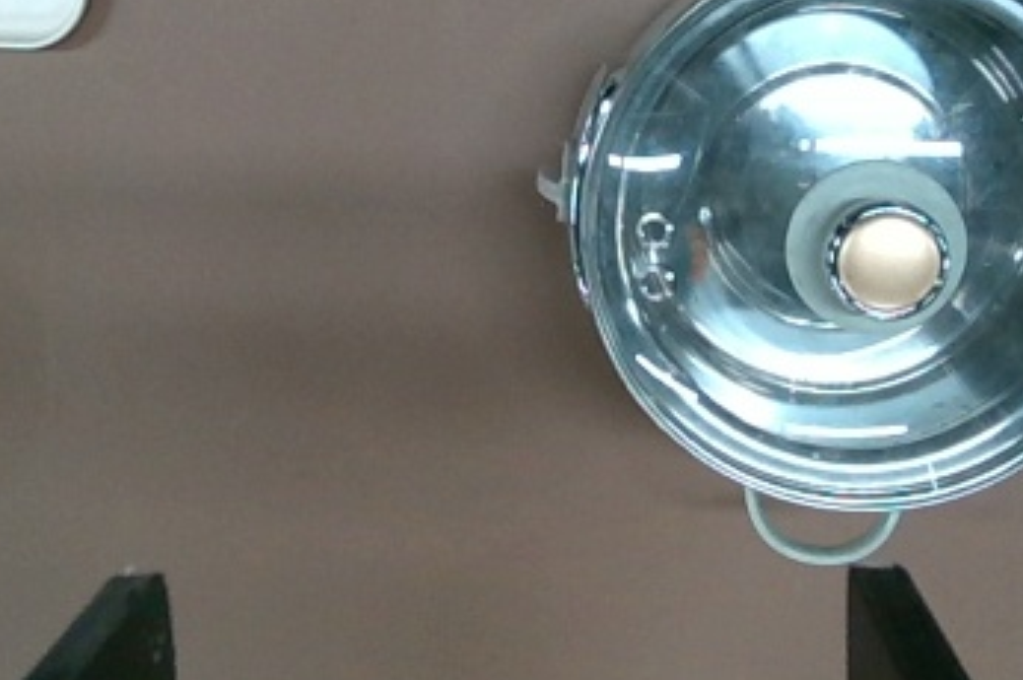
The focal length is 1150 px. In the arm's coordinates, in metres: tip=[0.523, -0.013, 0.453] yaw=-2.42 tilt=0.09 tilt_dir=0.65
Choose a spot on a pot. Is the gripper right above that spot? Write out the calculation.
Pot: at (858, 196)
Going straight down, the gripper lands at: (625, 226)
Error right in the picture ≈ 0.092 m
Error up in the picture ≈ 0.019 m
Picture right, in the arm's axes = (cos(yaw), sin(yaw)) = (cos(-2.42), sin(-2.42)) = (-0.751, -0.661)
Picture up, in the arm's axes = (-sin(yaw), cos(yaw)) = (0.661, -0.751)
Move = error right × picture right + error up × picture up = 0.092 × (-0.751, -0.661) + 0.019 × (0.661, -0.751) = (-0.057, -0.075) m
Goal = tip + move = (0.523, -0.013) + (-0.057, -0.075) = (0.466, -0.088) m
Length of the move = √((-0.057)² + (-0.075)²) = 0.094 m
Lined up (within 0.02 m)? 0.094 ≥ 0.02, so no
